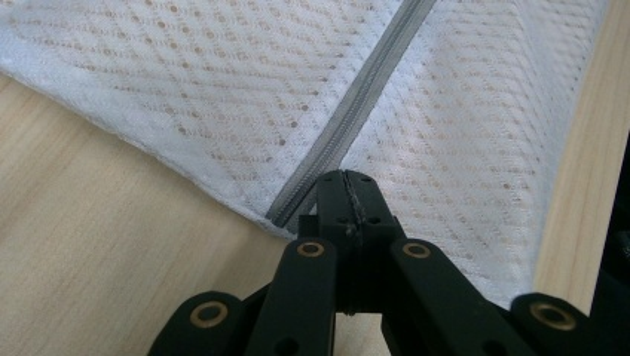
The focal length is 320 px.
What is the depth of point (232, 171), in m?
0.11
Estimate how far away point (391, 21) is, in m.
0.14
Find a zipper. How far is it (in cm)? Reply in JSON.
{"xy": [357, 104], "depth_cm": 12.4}
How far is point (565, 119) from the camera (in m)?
0.14
